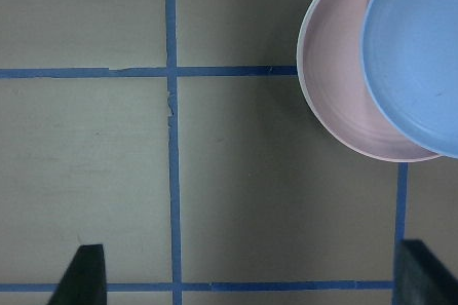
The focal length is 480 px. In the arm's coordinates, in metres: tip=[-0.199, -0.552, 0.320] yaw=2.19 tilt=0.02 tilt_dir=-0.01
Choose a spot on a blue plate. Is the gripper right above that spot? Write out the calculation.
Blue plate: at (448, 38)
Where the gripper would land: (228, 96)
Error right in the image ~ 0.217 m
Error up in the image ~ 0.055 m
Image right, in the arm's axes = (cos(yaw), sin(yaw)) = (cos(2.19), sin(2.19)) = (-0.580, 0.814)
Image up, in the arm's axes = (-sin(yaw), cos(yaw)) = (-0.814, -0.580)
Move = error right * image right + error up * image up = 0.217 * (-0.580, 0.814) + 0.055 * (-0.814, -0.580) = (-0.171, 0.145) m
Target = tip + move = (-0.199, -0.552) + (-0.171, 0.145) = (-0.370, -0.407) m
Length of the move = sqrt((-0.171)**2 + 0.145**2) = 0.224 m
Lined up (within 0.02 m)? 0.224 >= 0.02, so no
